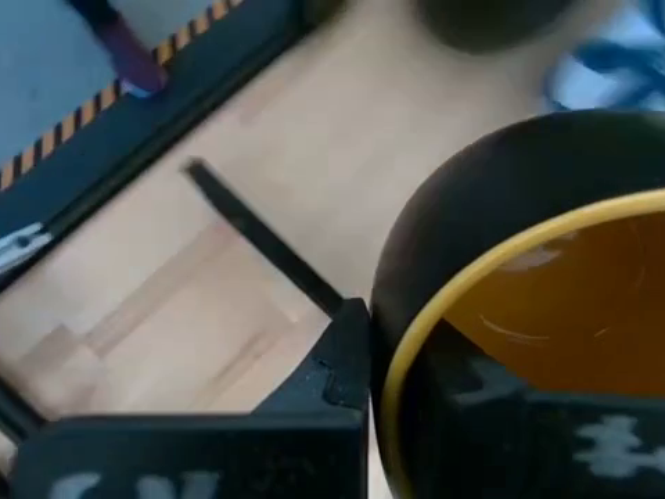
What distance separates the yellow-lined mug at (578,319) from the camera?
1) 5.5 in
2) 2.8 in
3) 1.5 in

1)

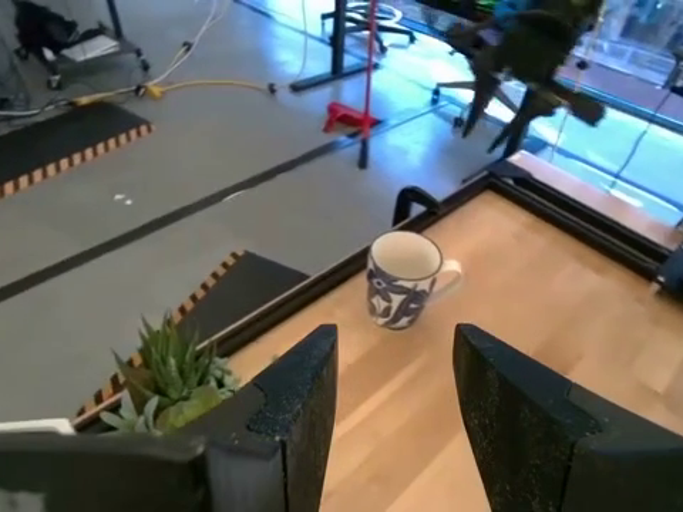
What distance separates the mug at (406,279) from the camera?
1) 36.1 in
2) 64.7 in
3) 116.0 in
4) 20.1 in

4)

